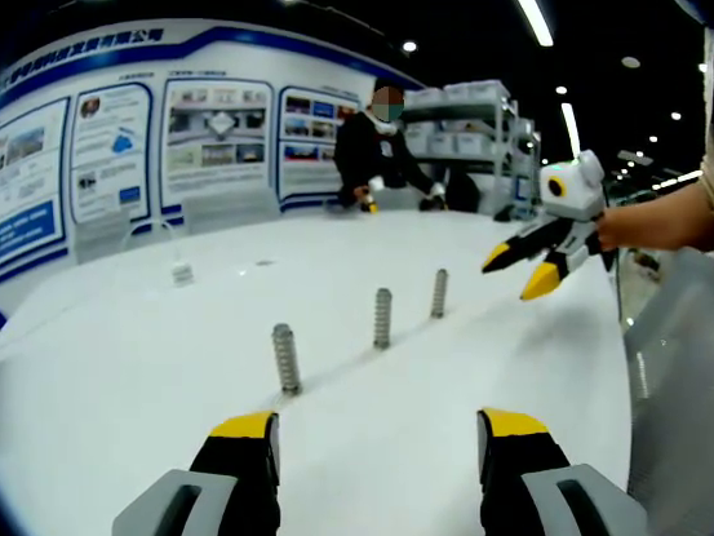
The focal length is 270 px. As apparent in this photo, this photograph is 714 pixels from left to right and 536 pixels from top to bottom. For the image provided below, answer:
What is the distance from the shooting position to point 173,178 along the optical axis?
1633mm

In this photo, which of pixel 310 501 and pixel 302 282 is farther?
pixel 302 282

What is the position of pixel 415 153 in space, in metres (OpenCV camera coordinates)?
(0.624, -1.279, 2.802)

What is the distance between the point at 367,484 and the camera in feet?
0.39

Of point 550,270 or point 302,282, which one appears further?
point 302,282

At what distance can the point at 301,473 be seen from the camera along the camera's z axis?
0.12 metres

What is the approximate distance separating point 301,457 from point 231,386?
0.09 meters

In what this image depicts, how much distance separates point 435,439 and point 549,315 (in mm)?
270

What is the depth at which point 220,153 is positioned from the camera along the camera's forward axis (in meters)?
1.84

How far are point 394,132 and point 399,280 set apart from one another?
1371mm

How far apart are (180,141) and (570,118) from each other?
5.64 m

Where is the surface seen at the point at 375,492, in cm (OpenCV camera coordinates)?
(0.8, 12.2, 11.2)

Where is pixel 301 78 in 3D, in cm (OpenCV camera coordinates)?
(-54.0, -177.8, 208.3)

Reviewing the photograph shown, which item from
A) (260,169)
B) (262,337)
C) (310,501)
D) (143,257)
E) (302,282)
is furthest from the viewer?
(260,169)

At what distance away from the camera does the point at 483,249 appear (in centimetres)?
66.8

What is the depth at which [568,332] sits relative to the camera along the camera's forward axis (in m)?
0.26

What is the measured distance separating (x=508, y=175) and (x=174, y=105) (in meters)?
3.12

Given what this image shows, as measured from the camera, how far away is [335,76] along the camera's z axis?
2.30 m

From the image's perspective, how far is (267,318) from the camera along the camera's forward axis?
30.9 cm

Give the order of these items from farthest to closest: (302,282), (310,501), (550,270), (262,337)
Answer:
(302,282), (262,337), (550,270), (310,501)

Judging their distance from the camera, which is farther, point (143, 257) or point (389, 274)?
point (143, 257)

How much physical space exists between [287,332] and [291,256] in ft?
1.37

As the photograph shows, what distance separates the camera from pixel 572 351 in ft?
0.73
